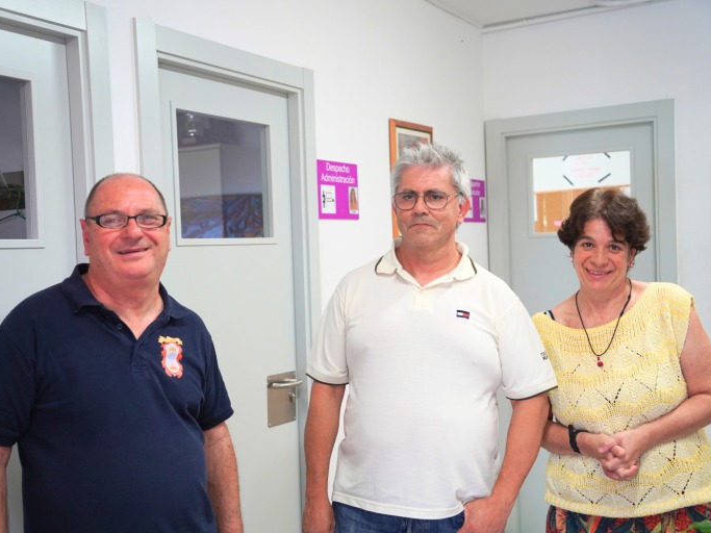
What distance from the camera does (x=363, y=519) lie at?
1714mm

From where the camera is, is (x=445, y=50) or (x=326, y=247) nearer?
(x=326, y=247)

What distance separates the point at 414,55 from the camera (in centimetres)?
321

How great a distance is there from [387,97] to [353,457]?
5.62 feet

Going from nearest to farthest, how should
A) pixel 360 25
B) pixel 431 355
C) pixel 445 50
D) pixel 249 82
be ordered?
pixel 431 355, pixel 249 82, pixel 360 25, pixel 445 50

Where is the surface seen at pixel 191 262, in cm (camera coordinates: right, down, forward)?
(-49, -1, 217)

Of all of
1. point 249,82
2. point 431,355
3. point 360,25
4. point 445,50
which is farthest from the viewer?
point 445,50

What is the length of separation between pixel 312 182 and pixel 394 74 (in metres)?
0.78

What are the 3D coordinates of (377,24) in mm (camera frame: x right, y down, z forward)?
(88, -976, 2947)

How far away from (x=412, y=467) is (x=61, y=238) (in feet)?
3.34

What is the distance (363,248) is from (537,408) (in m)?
1.26

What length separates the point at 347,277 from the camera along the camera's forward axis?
6.20 ft

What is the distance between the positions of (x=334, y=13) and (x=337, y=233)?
0.81 meters

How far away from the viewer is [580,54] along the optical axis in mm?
3552

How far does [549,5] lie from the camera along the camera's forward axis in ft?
11.3

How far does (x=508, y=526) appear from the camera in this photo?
3.65 m

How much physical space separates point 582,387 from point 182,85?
4.58ft

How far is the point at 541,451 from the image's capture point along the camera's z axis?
3.58 m

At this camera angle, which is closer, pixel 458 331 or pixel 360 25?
pixel 458 331

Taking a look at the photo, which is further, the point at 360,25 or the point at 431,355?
the point at 360,25

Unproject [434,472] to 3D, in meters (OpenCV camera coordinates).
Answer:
(0.18, 0.47, 1.67)

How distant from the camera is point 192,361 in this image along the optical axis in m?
1.56

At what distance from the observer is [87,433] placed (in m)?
1.36
